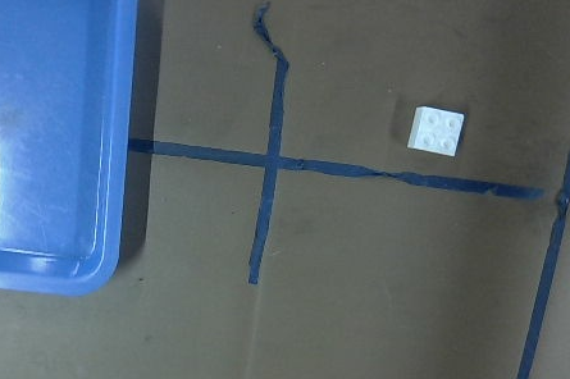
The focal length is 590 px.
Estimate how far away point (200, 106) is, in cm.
46.2
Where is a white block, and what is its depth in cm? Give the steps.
Position in the image: (437, 128)
Opposite edges: (413, 126), (459, 135)
Size in pixels = √((459 - 413)² + (135 - 126)²) = 47 px
Actual size ≈ 3.6 cm
Depth = focal length · actual size / size in pixels = 590 · 3.6 / 47 = 45.2 cm
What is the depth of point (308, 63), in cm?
45.6
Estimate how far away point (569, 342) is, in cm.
49.6
